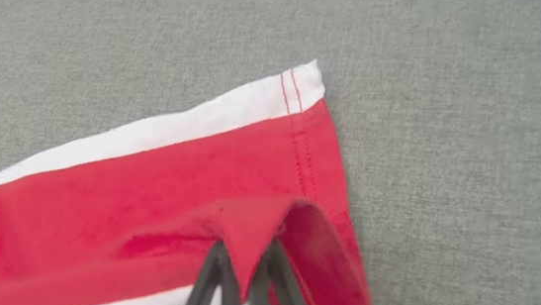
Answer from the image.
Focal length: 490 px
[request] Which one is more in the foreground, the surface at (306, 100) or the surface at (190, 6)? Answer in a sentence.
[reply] It's the surface at (306, 100).
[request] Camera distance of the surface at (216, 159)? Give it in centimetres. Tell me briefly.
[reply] Approximately 20.3 centimeters.
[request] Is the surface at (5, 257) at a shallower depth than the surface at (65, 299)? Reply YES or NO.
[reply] NO
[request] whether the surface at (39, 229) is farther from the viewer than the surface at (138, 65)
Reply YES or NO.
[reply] NO
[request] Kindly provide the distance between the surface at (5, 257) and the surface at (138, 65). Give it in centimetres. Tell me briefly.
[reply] Close to 11.6 centimeters.
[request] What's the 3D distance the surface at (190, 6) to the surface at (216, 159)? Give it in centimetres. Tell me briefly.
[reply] Roughly 10.6 centimeters in a straight line.
